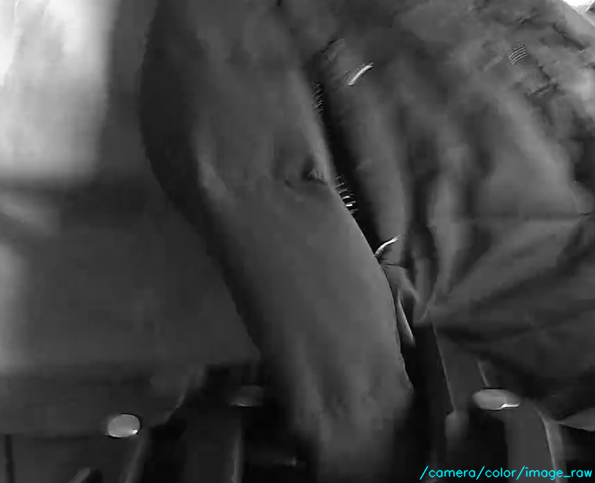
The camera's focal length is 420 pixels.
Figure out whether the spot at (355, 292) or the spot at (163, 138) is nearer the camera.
The spot at (355, 292) is closest.
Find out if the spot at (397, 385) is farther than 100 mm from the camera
no
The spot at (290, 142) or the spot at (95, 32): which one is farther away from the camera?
The spot at (95, 32) is farther.
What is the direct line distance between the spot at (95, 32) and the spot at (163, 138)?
Approximately 85 mm.
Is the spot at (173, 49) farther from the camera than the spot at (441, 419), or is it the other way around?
The spot at (173, 49) sits farther back.
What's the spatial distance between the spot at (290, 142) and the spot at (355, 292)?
Best guess: 44 mm.
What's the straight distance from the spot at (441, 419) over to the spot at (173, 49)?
Best guess: 130 mm.
